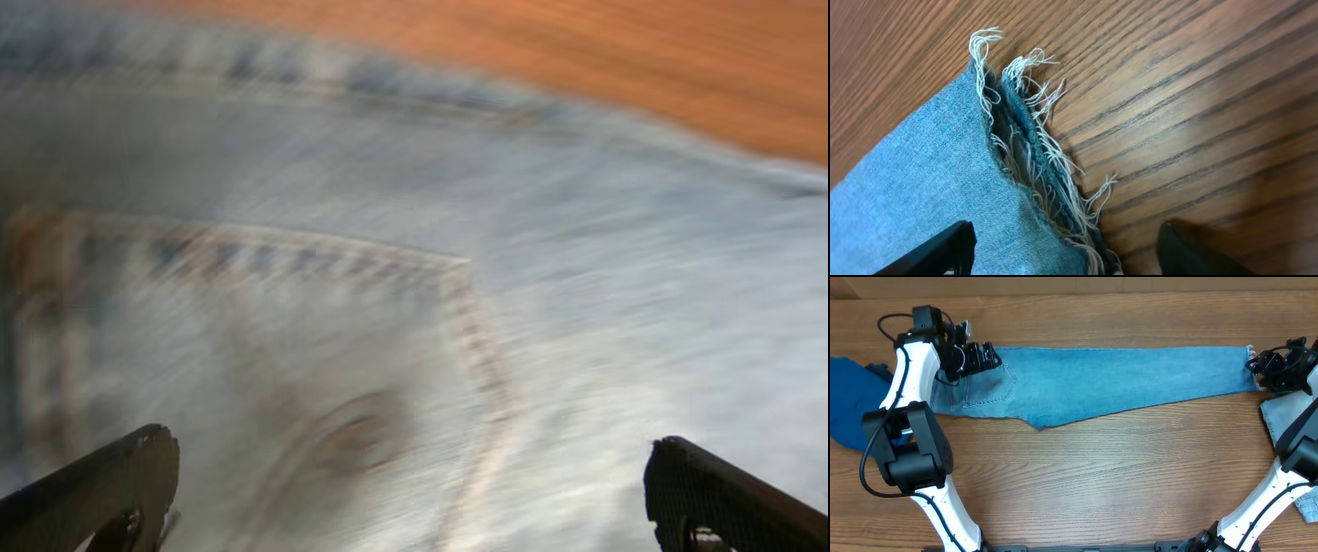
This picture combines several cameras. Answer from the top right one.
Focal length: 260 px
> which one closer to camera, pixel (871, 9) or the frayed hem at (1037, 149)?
the frayed hem at (1037, 149)
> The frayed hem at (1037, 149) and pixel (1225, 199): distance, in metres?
approx. 0.074 m
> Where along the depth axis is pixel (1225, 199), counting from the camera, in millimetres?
approx. 89 mm
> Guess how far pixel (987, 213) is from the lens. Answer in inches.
approx. 5.1 in
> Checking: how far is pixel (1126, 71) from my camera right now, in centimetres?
approx. 10.0 cm
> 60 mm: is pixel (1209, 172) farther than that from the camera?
yes
